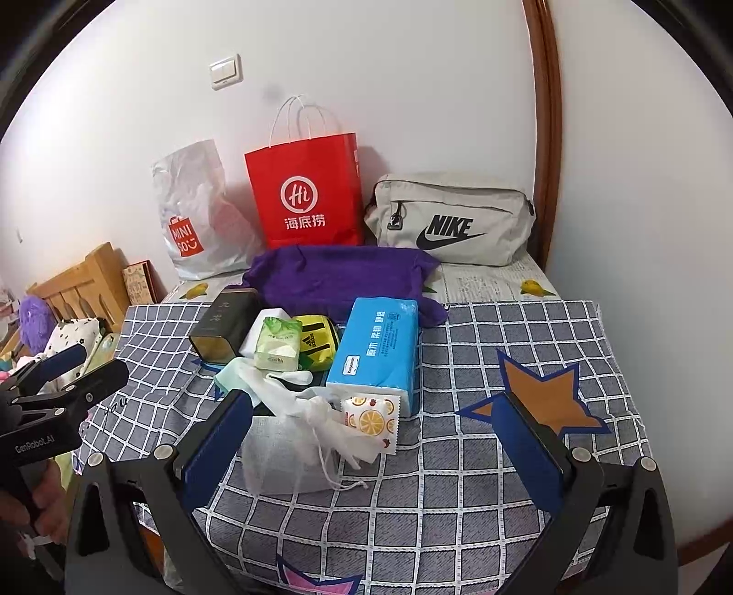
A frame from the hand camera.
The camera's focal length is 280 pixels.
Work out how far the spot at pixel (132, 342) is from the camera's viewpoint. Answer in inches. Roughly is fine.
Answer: 17
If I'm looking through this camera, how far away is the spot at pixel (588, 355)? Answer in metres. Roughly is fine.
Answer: 0.33
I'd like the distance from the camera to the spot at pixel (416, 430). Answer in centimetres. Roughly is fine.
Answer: 29
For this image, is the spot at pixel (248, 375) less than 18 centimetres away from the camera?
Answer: nope
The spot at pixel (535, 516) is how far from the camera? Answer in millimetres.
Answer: 186
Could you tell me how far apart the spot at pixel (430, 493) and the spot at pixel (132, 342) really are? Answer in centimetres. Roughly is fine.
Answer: 62
